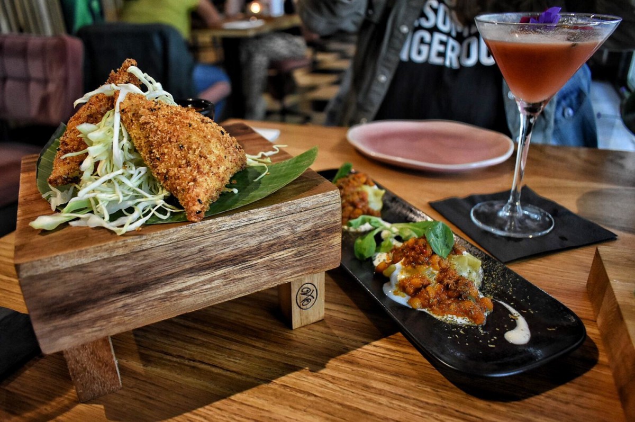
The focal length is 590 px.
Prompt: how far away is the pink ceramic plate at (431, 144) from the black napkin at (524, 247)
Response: 23.6 cm

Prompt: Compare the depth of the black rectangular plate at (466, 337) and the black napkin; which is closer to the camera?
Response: the black rectangular plate

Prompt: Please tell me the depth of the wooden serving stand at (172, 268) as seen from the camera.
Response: 32.3 cm

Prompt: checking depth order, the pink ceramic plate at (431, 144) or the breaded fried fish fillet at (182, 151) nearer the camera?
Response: the breaded fried fish fillet

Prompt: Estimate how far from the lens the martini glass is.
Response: 47.0 cm

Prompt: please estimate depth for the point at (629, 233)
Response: 48.4 cm

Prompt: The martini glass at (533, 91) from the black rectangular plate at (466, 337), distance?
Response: 22.2 cm

